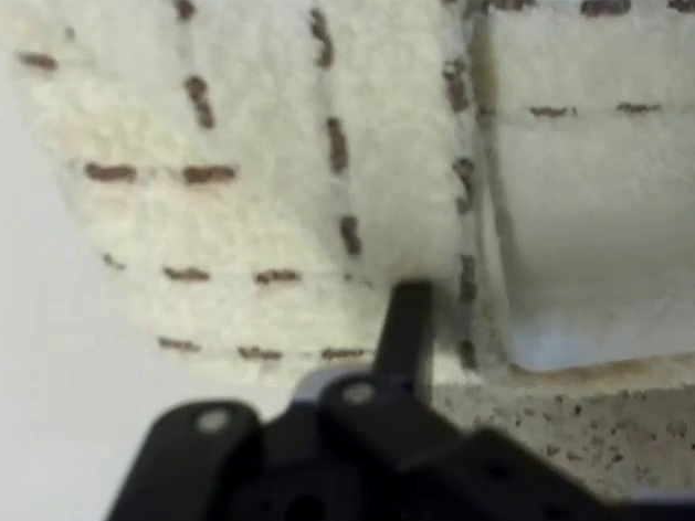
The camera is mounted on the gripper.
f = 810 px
### So how far is the spot at pixel column 435, row 97 from the towel at pixel column 390, row 144 (centimeters)? Don't use digits.
one centimetre

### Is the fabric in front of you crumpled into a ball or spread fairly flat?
It is spread fairly flat.

### Looking from the camera, how much further away is the spot at pixel column 671, row 416 than the towel at pixel column 390, row 144 (centimeters)? Don't use digits.
six centimetres

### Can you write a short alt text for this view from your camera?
A black gripper reaches toward a cream cloth patterned with dark brown dashes.

### Give me the direct distance from the spot at pixel column 327, row 299 to the spot at pixel column 601, row 179. (Unit: centimeters) Don't use digits.
six centimetres

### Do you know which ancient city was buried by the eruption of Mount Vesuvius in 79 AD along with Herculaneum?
Pompeii was buried along with Herculaneum when Vesuvius erupted in 79 AD.

### How far into the scene is the spot at pixel column 506, row 450, counting from the camera (centimeters)? Don't use digits.
nine centimetres

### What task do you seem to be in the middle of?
Handling or folding a cloth

